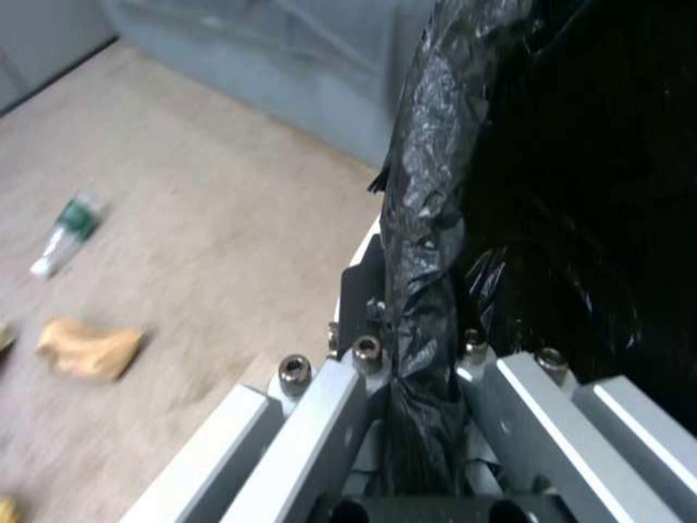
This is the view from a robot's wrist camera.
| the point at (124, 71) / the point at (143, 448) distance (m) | 1.203 |
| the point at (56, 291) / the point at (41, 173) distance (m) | 0.465 |
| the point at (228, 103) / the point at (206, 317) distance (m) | 0.582 |
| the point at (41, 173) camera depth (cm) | 104.3 |
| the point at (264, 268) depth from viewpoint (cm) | 67.4 |
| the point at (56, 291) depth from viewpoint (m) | 0.766 |
